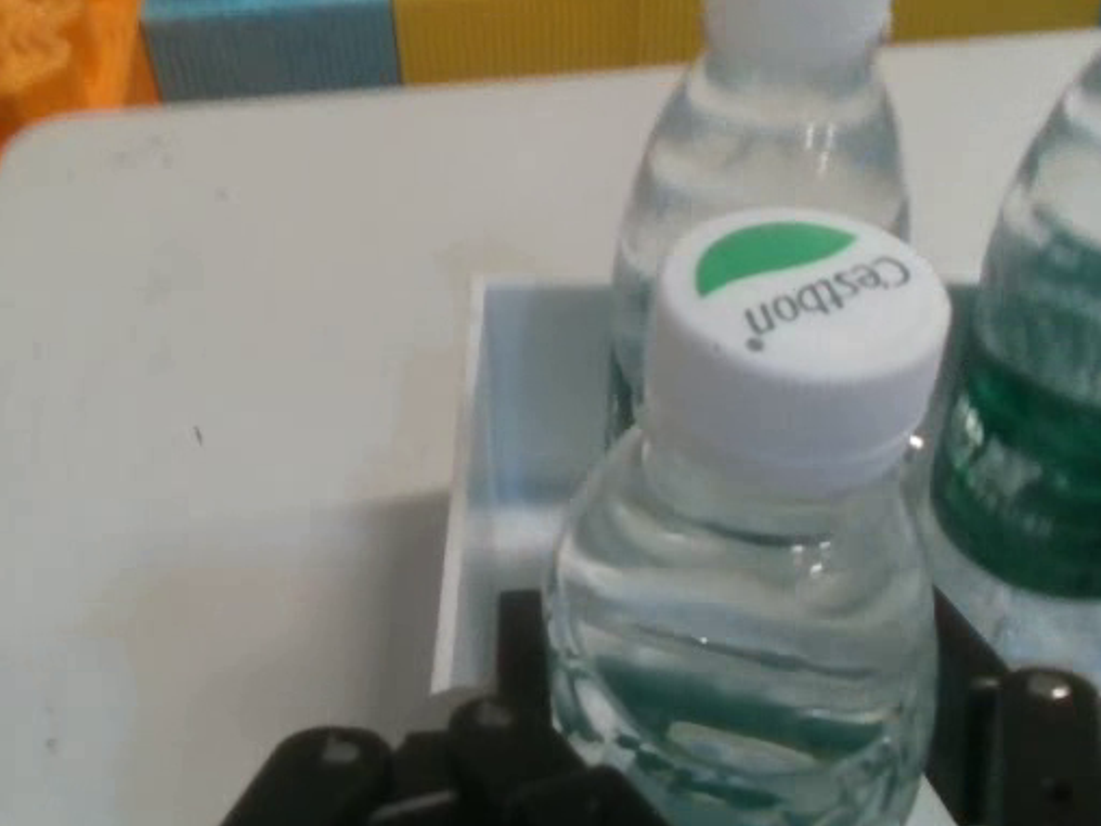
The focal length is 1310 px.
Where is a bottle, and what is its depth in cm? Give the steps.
Location: (779, 120)
Edges: (641, 170), (903, 180)
Span in pixels = √((903 - 641)² + (180 - 170)²) = 262 px
Physical span ≈ 5.0 cm
Depth = focal length · physical span / span in pixels = 1310 · 5.0 / 262 = 25.0 cm
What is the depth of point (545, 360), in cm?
35.2
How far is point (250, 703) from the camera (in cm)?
34.7
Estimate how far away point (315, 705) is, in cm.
34.5
